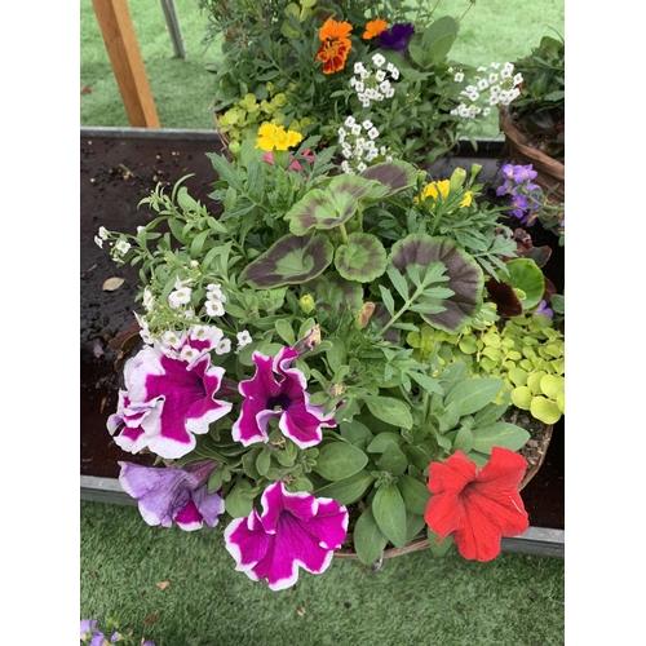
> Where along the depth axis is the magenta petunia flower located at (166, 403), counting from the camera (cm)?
52.8
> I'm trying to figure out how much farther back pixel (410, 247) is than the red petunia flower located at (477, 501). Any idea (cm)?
8.8
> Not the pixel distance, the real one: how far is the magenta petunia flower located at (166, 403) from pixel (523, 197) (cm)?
40.5
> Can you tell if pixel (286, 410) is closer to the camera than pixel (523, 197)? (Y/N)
Y
